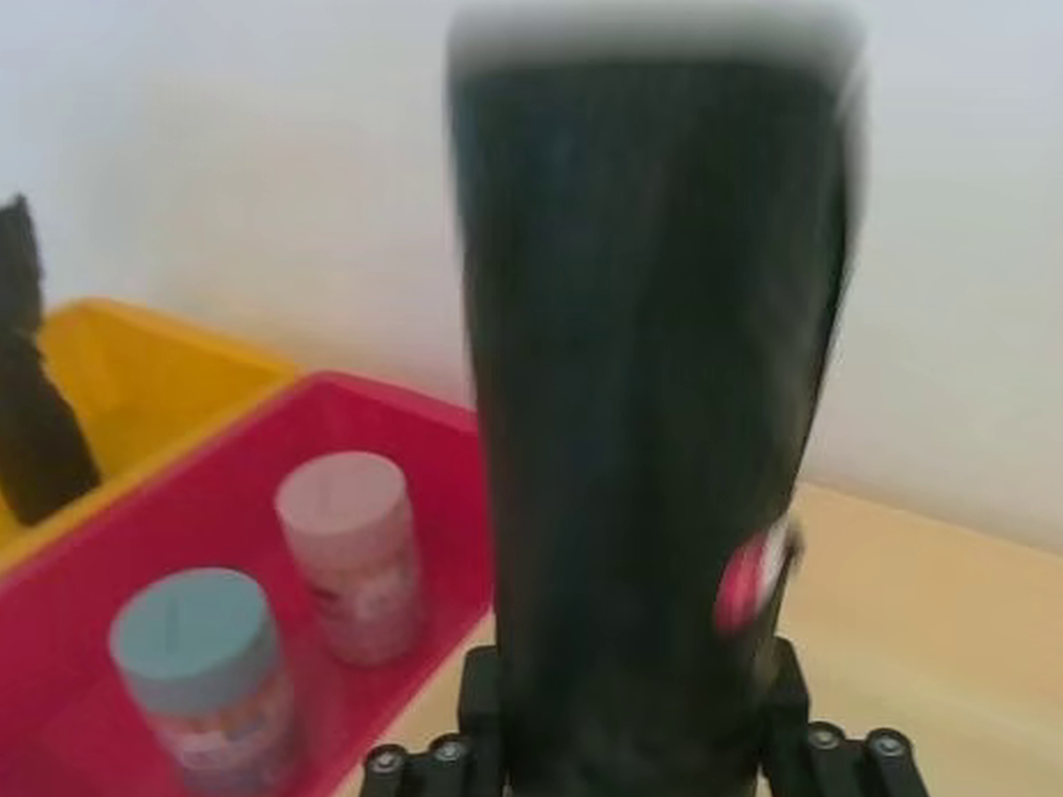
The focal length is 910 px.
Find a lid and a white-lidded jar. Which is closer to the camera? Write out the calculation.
Lid: pixel (191, 644), depth ≈ 29.7 cm
White-lidded jar: pixel (345, 508), depth ≈ 35.0 cm
Compare the depths: 29.7 < 35.0
Answer: lid
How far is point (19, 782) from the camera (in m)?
0.346
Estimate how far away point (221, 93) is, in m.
0.479
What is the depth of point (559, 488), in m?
0.119
